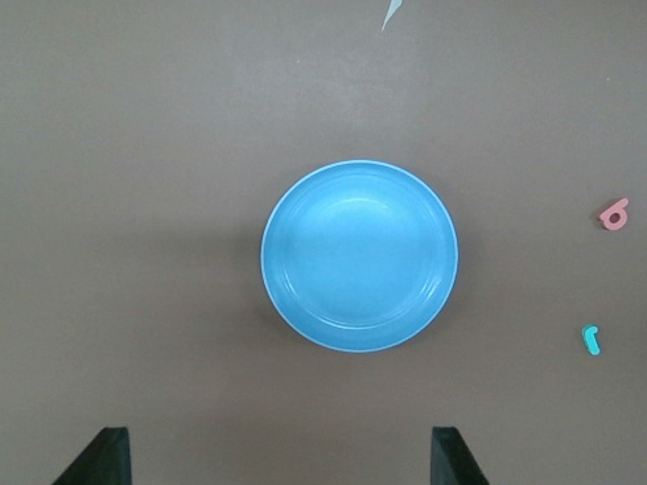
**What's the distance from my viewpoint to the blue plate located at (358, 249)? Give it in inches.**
20.9 in.

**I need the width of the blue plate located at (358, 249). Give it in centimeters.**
19.6 cm.

